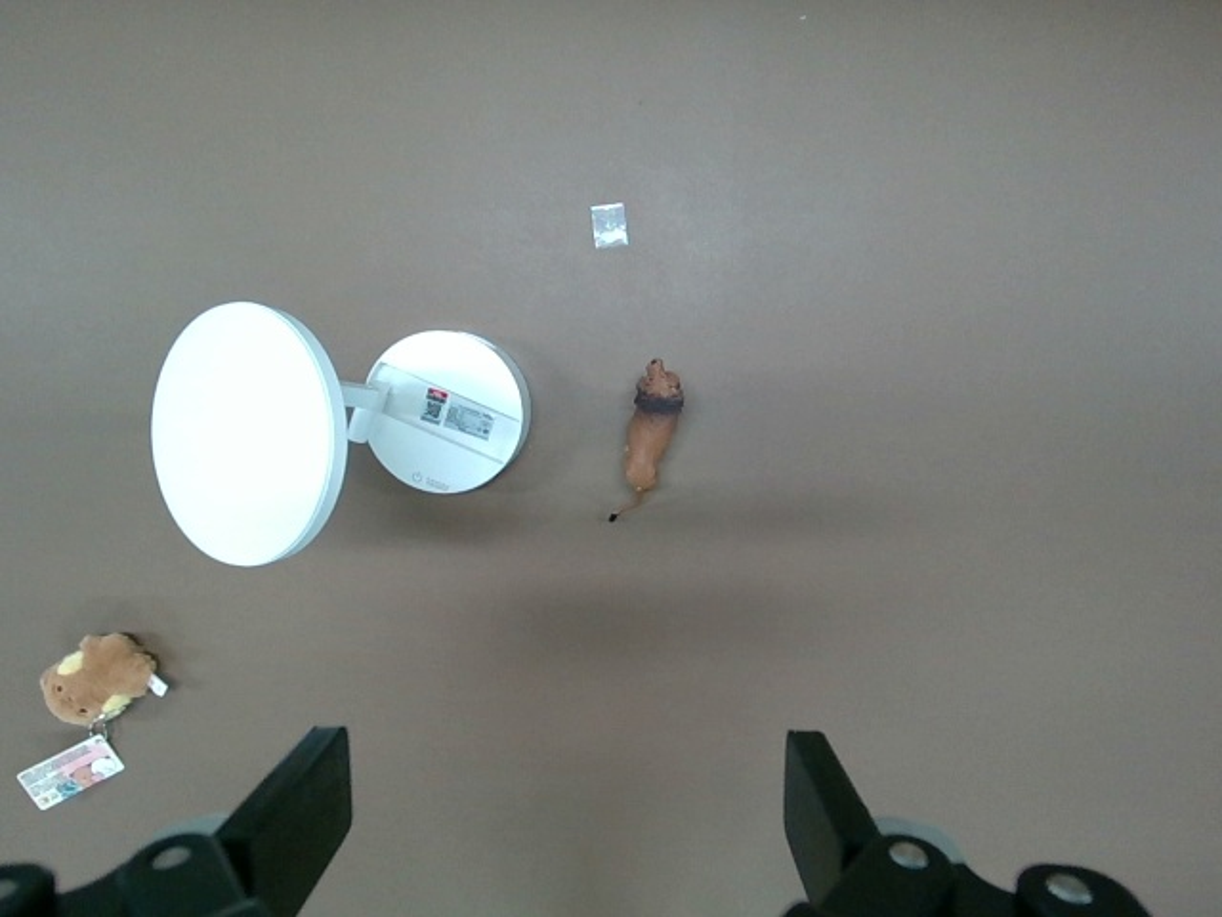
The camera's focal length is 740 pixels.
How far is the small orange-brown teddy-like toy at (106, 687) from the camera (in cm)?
57.2
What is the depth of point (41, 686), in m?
0.57
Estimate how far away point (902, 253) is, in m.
0.53
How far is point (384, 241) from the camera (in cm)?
54.1
